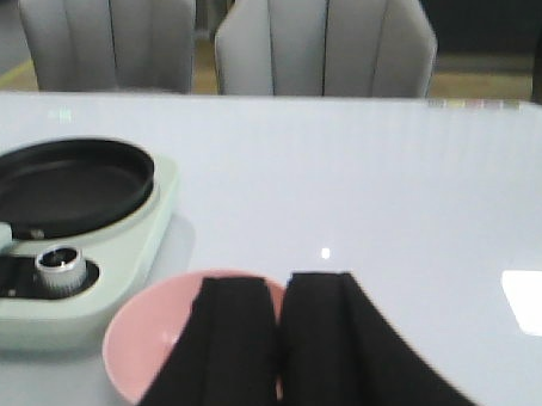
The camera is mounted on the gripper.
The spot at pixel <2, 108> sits 87 cm from the camera.
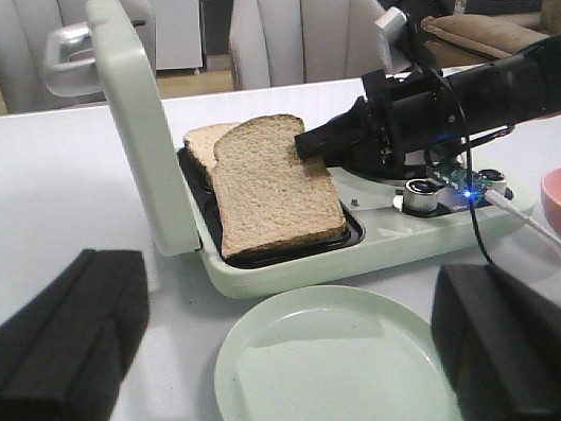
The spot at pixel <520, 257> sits 54 cm from the camera.
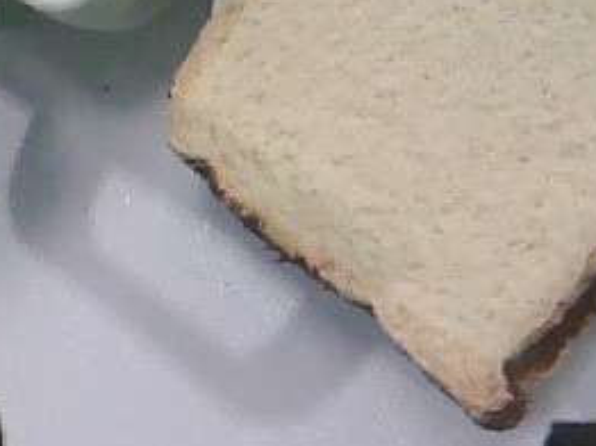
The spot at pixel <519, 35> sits 27 cm from the camera.
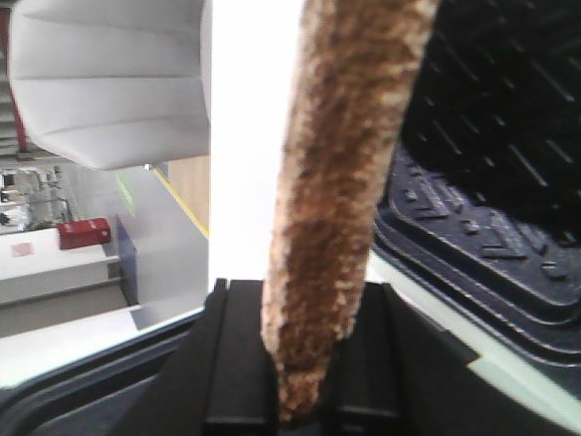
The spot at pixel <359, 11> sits 6 cm from the camera.
